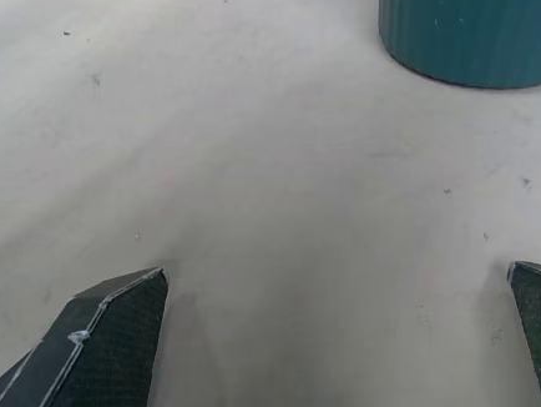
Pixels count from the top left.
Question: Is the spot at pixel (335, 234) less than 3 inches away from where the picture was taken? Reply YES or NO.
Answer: NO

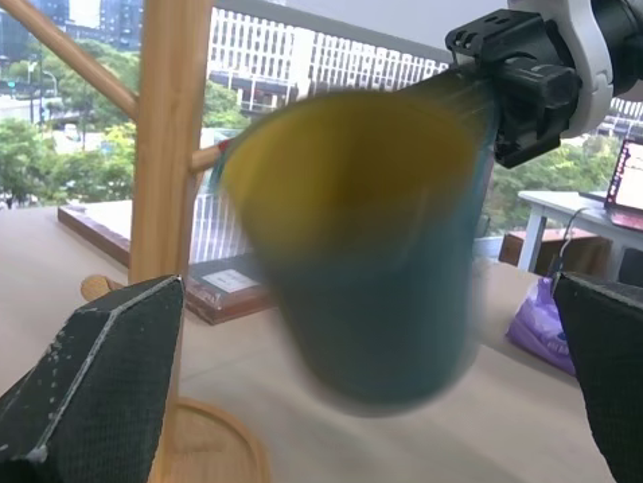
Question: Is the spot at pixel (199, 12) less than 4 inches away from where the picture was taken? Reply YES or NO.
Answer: NO

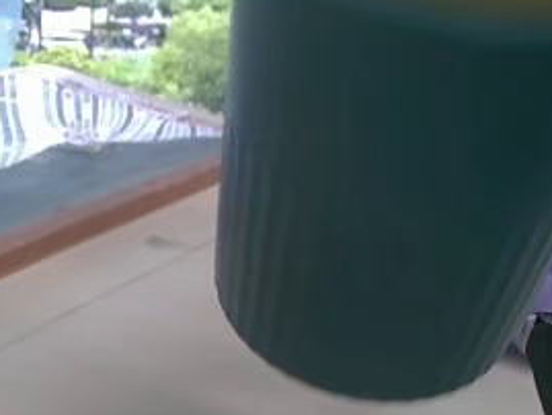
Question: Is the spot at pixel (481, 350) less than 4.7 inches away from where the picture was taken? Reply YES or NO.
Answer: NO

